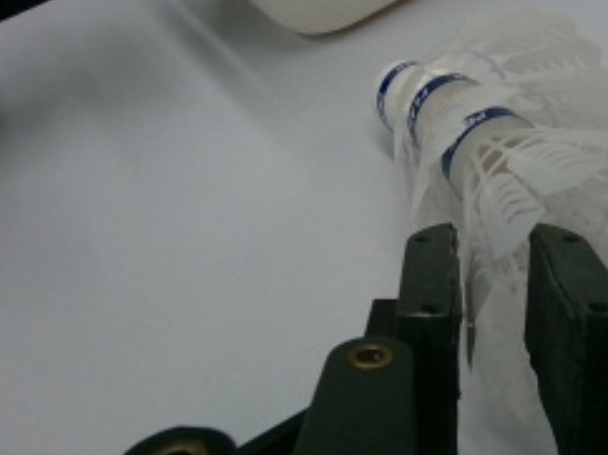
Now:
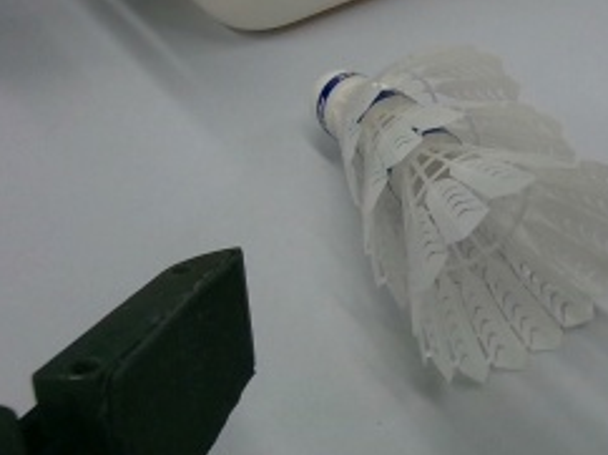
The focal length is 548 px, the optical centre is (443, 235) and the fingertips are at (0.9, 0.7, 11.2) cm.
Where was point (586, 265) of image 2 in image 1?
out of view
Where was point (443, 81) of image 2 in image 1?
[511, 56]
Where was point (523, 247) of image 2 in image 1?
out of view
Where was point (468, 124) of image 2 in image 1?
[542, 102]
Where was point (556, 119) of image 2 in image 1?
out of view
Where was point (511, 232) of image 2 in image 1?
[601, 229]
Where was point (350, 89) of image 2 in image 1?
[407, 79]
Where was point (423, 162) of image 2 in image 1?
[482, 154]
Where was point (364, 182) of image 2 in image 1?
[414, 185]
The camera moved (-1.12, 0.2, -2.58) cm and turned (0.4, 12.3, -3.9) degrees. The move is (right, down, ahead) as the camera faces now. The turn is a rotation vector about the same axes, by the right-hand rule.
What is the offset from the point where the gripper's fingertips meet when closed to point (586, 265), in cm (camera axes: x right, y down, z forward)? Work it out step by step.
Same point in image 1: out of view, so can't triangulate
Depth by eye ≈ 16.0 cm
Right of the camera = (x − centre x) × depth / focal length = (586 − 443) × 16.0 / 548 = 4.2 cm
Down from the camera = (y − centre y) × depth / focal length = (265 − 235) × 16.0 / 548 = 0.9 cm
Offset = (right, down, depth) − fingertips = (4.2, 0.9, 16.0) − (0.9, 0.7, 11.2) = (3.3, 0.2, 4.8) cm
Between the fingers? no
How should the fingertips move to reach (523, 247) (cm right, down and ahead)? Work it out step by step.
Same point in image 1: out of view, so can't triangulate
Depth by eye ≈ 16.5 cm
Right of the camera = (x − centre x) × depth / focal length = (523 − 443) × 16.5 / 548 = 2.4 cm
Down from the camera = (y − centre y) × depth / focal length = (247 − 235) × 16.5 / 548 = 0.4 cm
Offset = (right, down, depth) − fingertips = (2.4, 0.4, 16.5) − (0.9, 0.7, 11.2) = (1.5, -0.3, 5.3) cm
Between the fingers? no
